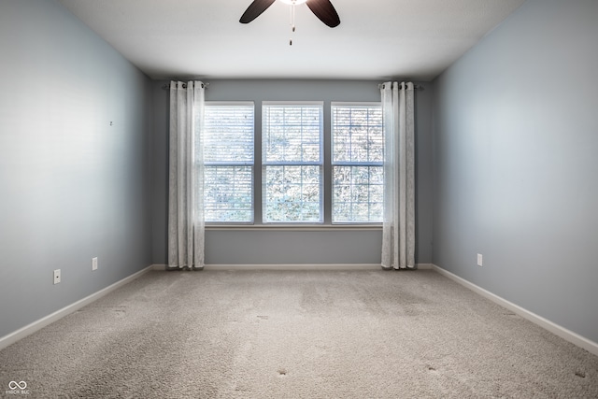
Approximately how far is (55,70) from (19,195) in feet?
3.61

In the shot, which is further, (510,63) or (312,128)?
(312,128)

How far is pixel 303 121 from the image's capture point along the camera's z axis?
4387 mm

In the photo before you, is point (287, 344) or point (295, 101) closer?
point (287, 344)

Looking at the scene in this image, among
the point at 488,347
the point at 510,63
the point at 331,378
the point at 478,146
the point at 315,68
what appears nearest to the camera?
the point at 331,378

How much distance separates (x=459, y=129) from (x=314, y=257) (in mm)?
2457

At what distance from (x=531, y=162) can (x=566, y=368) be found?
1535 millimetres

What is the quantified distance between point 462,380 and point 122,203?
3651 mm

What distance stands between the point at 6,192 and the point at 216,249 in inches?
98.4

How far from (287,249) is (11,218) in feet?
9.62

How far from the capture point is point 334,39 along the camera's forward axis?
3.23 meters

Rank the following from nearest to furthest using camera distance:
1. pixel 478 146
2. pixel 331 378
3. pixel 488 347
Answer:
pixel 331 378
pixel 488 347
pixel 478 146

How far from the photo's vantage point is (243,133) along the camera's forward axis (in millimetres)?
4371

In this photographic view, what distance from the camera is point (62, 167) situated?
2.64 m

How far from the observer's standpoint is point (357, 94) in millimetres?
4402

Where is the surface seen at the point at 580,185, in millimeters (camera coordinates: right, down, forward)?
(1913, -95, 2115)

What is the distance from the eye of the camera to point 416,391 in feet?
5.26

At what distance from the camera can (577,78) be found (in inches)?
84.7

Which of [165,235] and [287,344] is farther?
[165,235]

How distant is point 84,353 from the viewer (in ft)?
6.55

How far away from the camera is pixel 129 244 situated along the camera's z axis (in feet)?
12.4

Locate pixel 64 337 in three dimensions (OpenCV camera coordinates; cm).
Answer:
(-168, 99, 223)

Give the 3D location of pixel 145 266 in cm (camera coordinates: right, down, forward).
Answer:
(-206, 90, 418)
